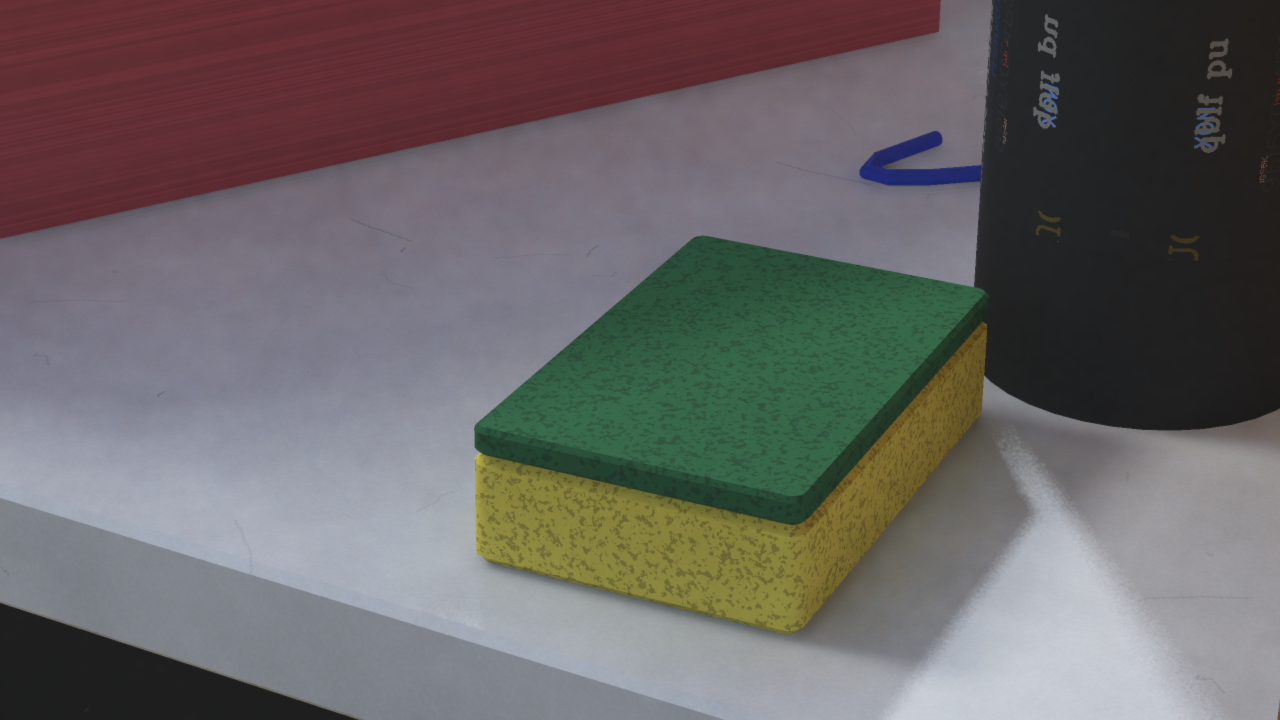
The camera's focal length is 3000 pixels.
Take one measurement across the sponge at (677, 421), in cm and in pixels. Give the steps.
True size ≈ 9.1 cm
Opposite edges: (515, 390), (932, 470)
Size in pixels = √((932 - 515)² + (470 - 390)²) = 425 px
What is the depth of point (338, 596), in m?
0.581
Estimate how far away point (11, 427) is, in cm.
64.2
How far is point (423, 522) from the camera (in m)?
0.606
